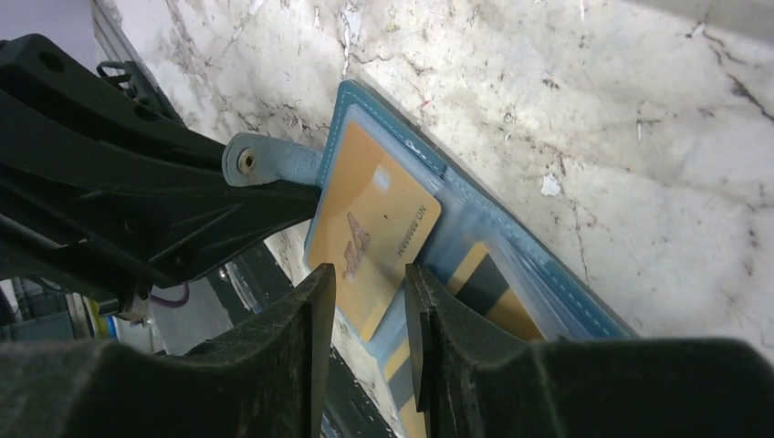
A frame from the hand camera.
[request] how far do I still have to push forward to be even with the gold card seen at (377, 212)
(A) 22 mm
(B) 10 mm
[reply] A
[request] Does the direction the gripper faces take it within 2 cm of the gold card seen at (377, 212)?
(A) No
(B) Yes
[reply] B
